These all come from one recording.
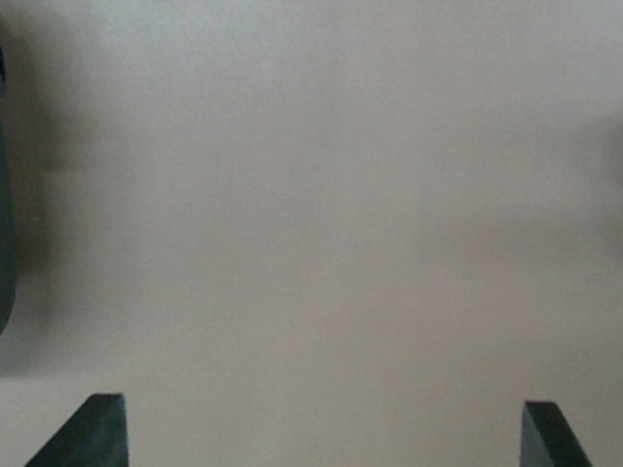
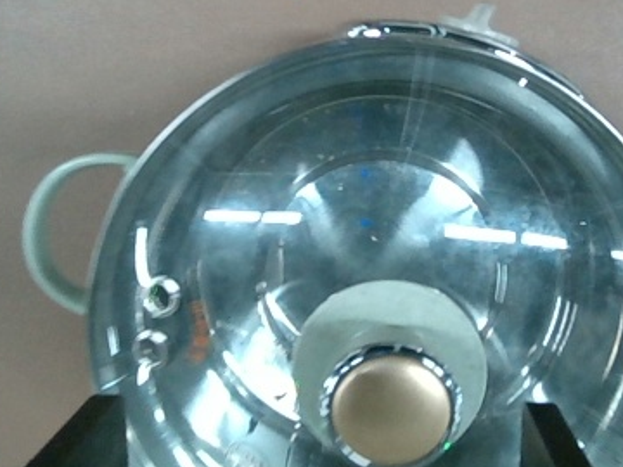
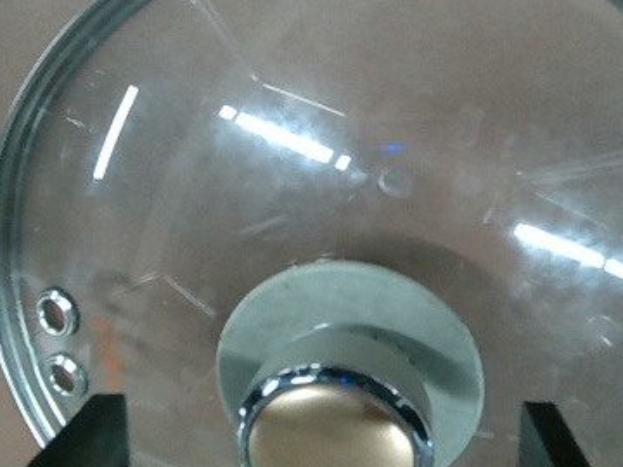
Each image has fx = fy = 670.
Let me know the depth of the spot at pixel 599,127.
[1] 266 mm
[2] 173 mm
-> [2]
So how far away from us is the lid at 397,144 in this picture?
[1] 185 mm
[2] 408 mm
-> [1]
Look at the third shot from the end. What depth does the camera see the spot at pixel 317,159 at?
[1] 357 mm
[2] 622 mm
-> [2]
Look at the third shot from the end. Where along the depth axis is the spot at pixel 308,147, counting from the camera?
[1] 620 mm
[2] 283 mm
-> [1]
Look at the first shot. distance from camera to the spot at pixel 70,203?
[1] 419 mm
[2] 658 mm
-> [2]
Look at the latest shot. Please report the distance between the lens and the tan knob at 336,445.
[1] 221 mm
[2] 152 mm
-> [2]
